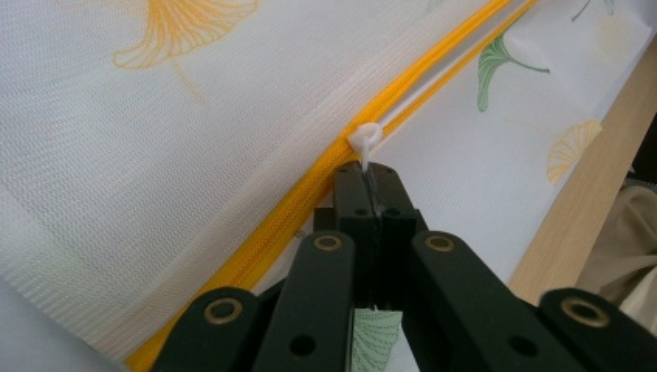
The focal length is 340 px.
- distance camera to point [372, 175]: 10.2 centimetres
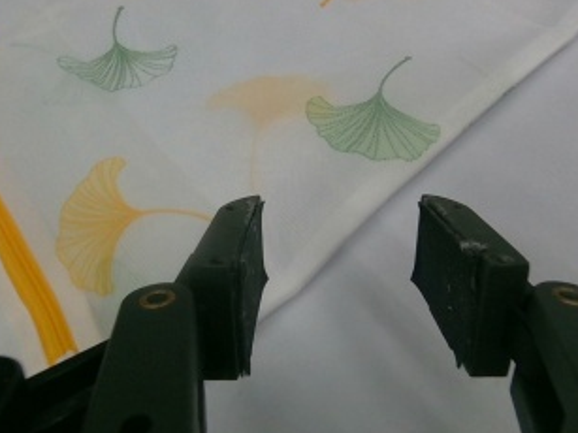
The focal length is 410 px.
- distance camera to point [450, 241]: 8.2 centimetres
